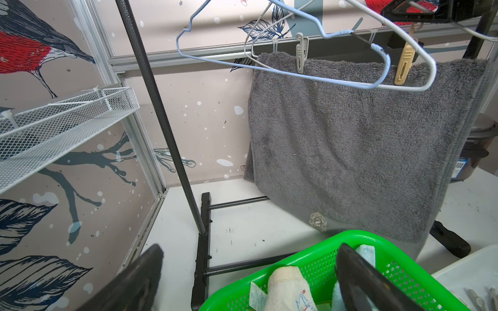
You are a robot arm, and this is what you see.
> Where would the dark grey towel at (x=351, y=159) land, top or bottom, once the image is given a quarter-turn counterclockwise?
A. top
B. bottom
A. top
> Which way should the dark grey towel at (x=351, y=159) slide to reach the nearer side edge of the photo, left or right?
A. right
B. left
A. right
